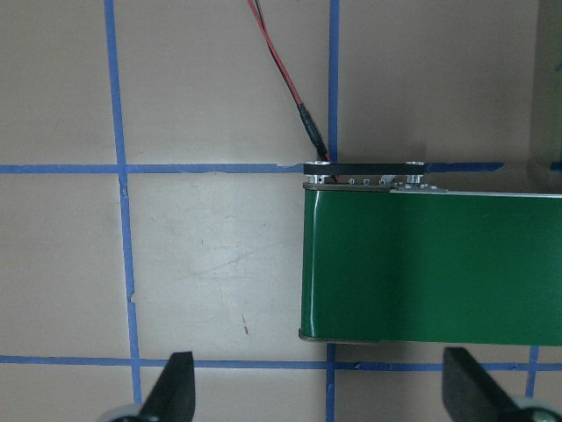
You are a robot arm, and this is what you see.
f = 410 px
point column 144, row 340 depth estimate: 49.3 centimetres
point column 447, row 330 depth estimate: 39.8 centimetres
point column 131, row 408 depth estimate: 50.9 centimetres
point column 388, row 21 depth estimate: 42.2 centimetres
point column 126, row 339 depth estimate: 49.4 centimetres
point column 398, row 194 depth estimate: 38.1 centimetres
